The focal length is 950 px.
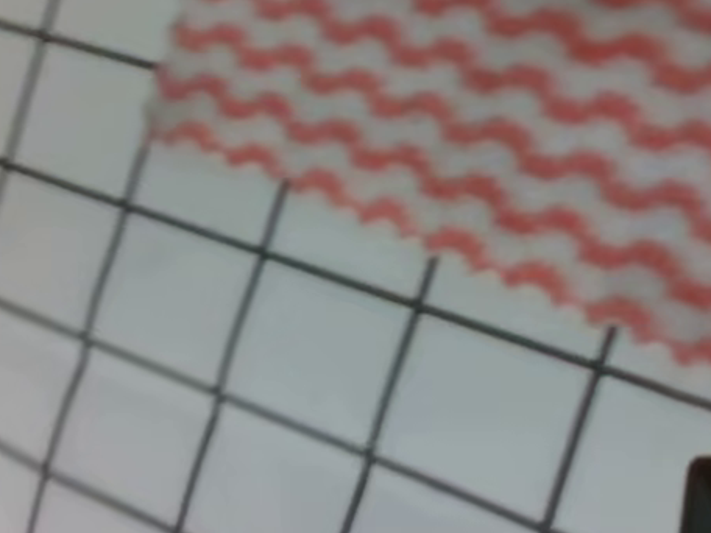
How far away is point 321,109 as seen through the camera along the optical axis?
268 mm

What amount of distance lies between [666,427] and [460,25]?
0.116 m

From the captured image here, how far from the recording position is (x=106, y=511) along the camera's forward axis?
29.4 cm

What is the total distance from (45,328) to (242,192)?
0.264 feet

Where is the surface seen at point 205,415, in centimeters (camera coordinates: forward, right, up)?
(28.1, -4.4, -4.4)

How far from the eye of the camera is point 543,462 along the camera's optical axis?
0.243 meters

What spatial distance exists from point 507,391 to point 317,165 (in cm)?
8.2

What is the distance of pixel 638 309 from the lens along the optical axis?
235mm

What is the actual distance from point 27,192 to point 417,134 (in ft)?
0.428

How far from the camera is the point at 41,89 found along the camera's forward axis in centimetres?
30.4

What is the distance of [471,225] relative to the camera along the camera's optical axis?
0.251m

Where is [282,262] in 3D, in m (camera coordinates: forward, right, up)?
(0.272, -0.021, 0.001)

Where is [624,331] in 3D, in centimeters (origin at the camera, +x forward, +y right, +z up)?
(23.6, 6.7, -1.6)

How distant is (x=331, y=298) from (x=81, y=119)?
10.0 cm

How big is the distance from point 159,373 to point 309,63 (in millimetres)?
102

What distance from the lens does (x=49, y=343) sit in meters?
0.302

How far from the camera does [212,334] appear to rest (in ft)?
0.919

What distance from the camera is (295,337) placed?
0.270 meters
